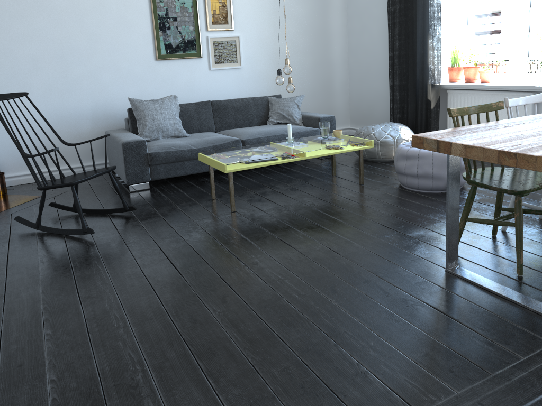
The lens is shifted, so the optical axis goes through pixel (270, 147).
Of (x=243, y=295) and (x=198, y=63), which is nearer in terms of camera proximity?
(x=243, y=295)

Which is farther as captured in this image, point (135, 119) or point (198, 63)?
point (198, 63)

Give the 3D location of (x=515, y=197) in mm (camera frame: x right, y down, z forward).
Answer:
(1233, 255, 2348)

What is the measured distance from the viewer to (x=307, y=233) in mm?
3074

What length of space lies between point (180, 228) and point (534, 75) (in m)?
3.86

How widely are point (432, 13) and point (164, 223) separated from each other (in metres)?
3.61

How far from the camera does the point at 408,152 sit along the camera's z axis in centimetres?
385

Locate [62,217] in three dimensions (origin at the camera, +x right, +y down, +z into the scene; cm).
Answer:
(-166, 56, 372)

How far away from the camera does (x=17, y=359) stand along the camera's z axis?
6.20 ft

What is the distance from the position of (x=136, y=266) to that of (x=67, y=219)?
124 cm

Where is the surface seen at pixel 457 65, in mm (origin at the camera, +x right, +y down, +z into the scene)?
(2132, -935, 5326)

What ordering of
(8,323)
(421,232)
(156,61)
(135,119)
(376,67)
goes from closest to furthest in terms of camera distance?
(8,323)
(421,232)
(135,119)
(156,61)
(376,67)

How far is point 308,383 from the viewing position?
5.42 ft

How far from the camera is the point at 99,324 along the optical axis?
83.2 inches

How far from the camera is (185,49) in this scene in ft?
18.2

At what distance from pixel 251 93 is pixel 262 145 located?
5.78 meters

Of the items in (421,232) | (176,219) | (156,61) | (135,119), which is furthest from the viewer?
(156,61)

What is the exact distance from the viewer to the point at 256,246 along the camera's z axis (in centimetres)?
290

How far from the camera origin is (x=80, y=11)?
497 centimetres

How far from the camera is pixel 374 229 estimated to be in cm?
309

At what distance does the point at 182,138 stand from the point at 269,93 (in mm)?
1653

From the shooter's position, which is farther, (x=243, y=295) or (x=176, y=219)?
(x=176, y=219)

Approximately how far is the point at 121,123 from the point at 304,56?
8.42 ft
